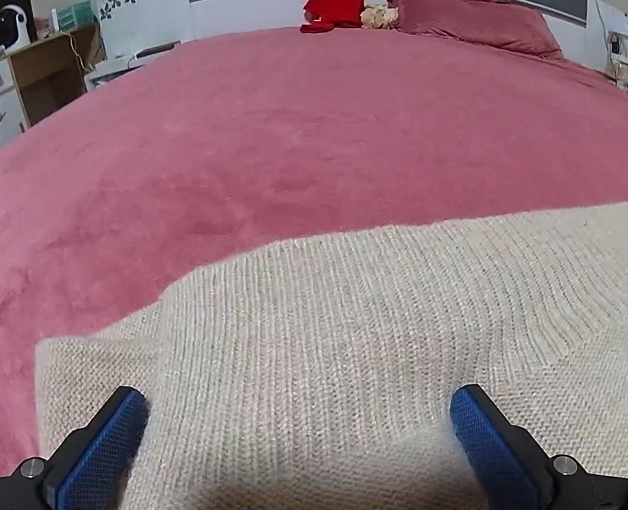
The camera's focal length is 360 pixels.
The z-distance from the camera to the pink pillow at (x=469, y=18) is 1.051 m.
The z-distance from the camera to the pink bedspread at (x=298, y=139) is 0.271 m.
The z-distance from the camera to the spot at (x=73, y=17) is 1.270 m.
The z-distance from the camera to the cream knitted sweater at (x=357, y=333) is 0.119 m.
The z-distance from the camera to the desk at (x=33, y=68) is 1.149 m.
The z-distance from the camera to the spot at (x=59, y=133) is 0.423 m.
